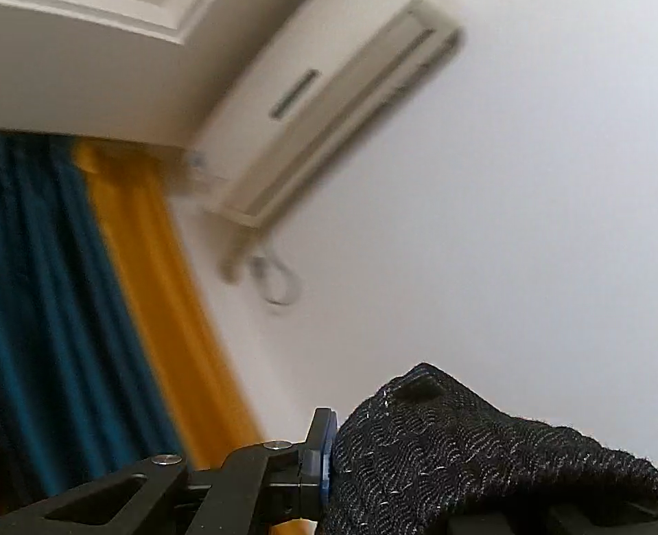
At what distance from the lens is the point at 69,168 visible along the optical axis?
3.913 ft

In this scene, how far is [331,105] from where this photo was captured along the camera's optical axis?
115.3 centimetres

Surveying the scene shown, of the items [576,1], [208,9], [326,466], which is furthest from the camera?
[208,9]

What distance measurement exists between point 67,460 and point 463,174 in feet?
3.377

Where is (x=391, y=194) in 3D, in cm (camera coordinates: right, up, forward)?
(14.6, 17.2, 120.2)

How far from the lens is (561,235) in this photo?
0.946m

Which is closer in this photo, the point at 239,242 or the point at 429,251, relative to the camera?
the point at 429,251

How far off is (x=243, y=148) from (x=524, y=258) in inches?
28.98

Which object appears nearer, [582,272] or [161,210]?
[582,272]

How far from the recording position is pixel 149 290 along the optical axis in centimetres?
133.5

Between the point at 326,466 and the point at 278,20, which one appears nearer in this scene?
the point at 326,466

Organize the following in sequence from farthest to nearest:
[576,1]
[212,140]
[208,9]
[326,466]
[212,140]
[208,9]
[576,1]
[326,466]

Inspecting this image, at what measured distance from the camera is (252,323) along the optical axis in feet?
5.009

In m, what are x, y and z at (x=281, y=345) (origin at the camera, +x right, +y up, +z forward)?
(-0.138, -0.225, 1.476)

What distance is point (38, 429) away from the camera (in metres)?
0.875

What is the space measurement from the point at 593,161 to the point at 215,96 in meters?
0.983

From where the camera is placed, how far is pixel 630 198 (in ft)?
2.766

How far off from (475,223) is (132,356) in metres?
0.804

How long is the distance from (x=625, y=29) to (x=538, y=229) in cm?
45.0

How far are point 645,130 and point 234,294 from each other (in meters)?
1.208

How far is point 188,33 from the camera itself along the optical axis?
1.094 metres

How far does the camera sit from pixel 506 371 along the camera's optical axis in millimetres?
1054

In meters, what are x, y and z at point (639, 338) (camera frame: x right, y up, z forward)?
(0.603, -0.130, 0.862)
